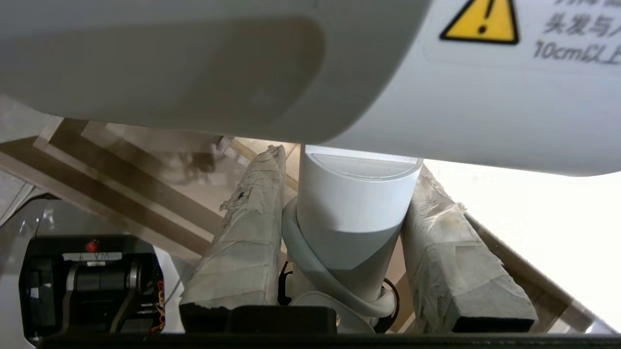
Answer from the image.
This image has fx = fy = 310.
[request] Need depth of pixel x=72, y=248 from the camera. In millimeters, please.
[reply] 734 millimetres
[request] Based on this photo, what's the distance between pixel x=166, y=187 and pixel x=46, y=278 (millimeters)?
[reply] 344 millimetres
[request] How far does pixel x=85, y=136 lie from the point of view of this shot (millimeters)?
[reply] 655 millimetres
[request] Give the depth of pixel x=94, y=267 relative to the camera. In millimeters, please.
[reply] 750 millimetres
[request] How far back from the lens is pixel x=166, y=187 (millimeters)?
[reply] 733 millimetres
